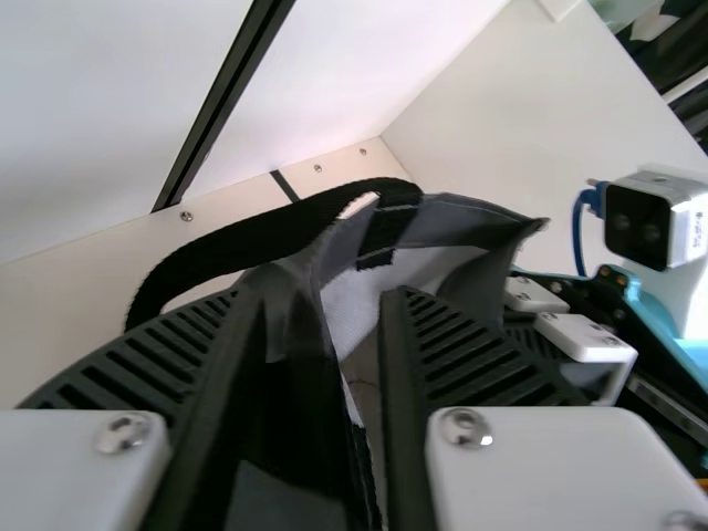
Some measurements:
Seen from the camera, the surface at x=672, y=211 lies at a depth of 19.8 cm.
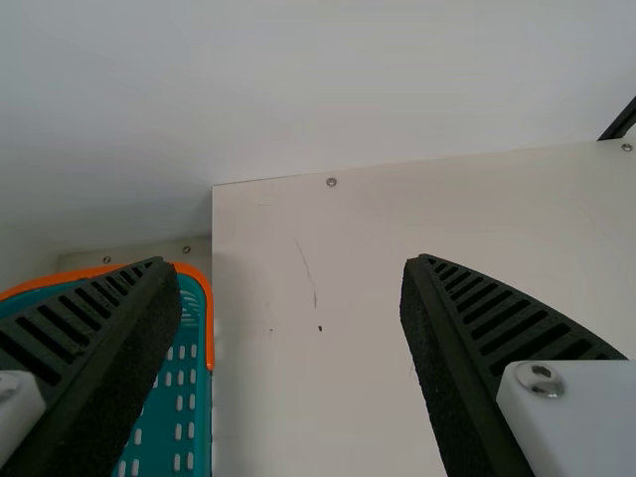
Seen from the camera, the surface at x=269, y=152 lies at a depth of 51.7 cm.
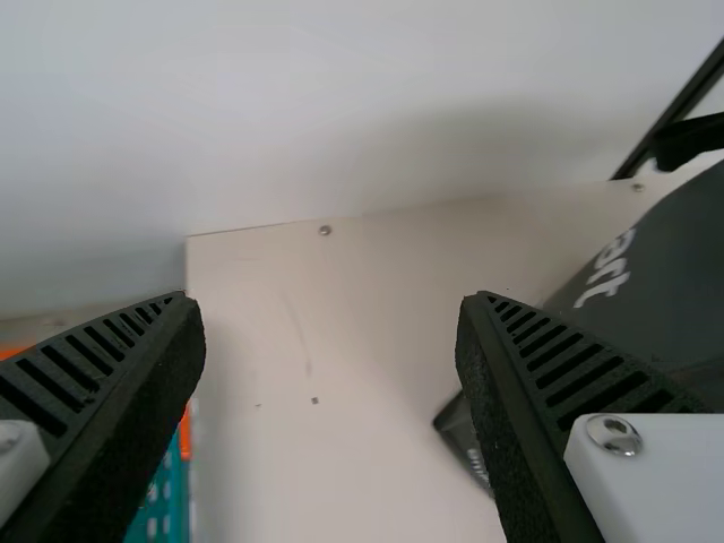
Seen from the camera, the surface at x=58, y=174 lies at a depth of 42.4 cm.
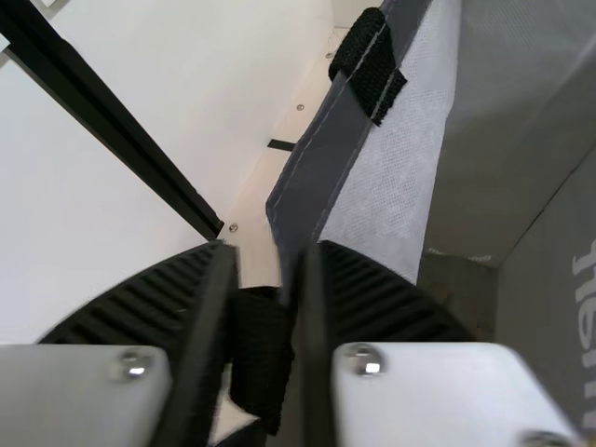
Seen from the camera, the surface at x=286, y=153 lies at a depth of 61.1 cm.
